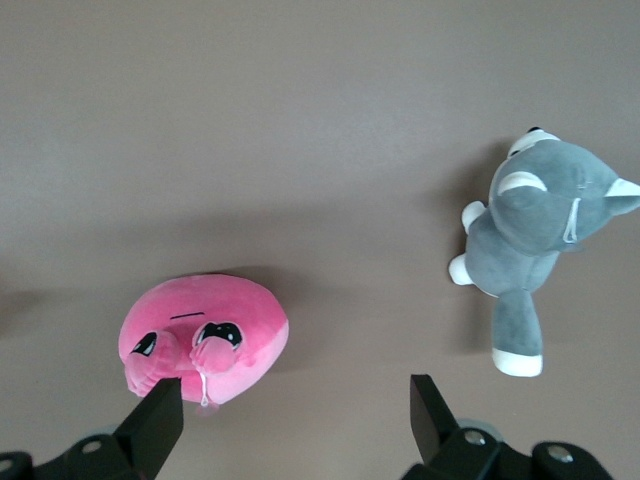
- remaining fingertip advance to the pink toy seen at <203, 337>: 186 millimeters
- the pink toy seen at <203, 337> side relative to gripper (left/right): left
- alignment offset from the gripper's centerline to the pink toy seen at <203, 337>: left by 96 millimeters, down by 50 millimeters
